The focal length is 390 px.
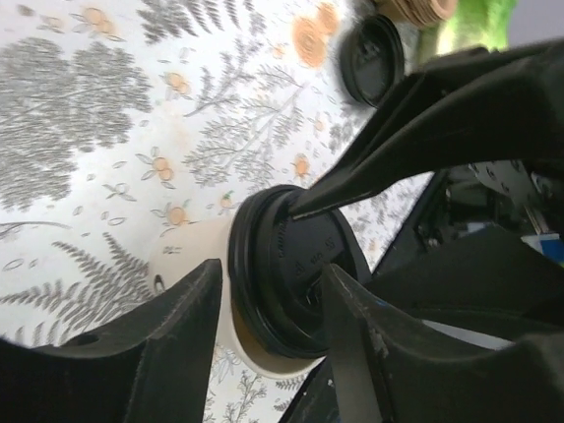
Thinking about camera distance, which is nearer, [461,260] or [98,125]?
[461,260]

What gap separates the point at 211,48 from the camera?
29.1 centimetres

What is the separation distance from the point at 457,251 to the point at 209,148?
0.186 metres

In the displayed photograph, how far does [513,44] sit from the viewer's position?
64.9 cm

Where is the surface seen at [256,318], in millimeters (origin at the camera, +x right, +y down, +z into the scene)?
(-11, 44, 159)

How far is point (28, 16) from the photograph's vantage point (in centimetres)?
21.0

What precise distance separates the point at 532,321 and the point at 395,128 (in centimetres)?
8.0

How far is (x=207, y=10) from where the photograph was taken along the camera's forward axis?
0.951 feet

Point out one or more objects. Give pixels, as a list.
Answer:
- cup wall [192, 252]

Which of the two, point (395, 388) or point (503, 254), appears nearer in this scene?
point (395, 388)

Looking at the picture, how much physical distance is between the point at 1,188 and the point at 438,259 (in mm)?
222

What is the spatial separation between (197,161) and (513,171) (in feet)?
0.665

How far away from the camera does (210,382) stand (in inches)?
11.06

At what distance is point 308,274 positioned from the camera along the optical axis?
0.593ft

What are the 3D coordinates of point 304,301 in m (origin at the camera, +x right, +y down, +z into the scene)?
(0.010, 0.041, 0.173)

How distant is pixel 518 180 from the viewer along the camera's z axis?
0.457ft

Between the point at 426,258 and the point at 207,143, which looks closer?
the point at 426,258

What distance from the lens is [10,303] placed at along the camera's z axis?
19.9cm
